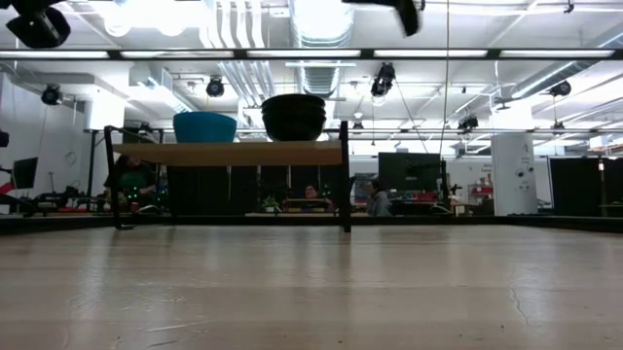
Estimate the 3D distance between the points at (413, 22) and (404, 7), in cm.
2.8
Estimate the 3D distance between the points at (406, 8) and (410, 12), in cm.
0.9
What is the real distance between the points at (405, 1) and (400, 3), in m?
0.018
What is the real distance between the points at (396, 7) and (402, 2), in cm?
4.0
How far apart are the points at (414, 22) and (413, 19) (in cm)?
0.6
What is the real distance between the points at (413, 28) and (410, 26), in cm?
0.7
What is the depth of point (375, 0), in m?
0.431
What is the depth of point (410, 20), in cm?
45.8
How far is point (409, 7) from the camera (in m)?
0.458
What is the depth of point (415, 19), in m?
0.460
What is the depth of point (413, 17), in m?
0.455
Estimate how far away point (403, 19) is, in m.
0.458
